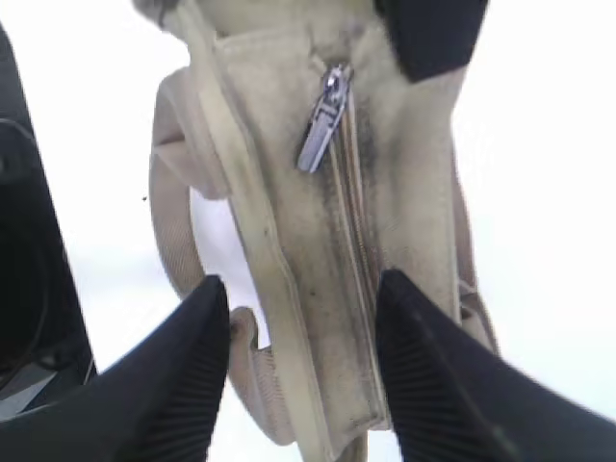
From the camera, how far is point column 581, row 201? Reply in plain English. Answer: That's 43.6 centimetres.
Find the distance between point column 519, row 357 and the camera. Reply in plain English. Answer: Around 43.3 centimetres.
Can you tell how far point column 518, row 326 is from the camera? Reply in plain English. Answer: Somewhere near 43.0 centimetres.
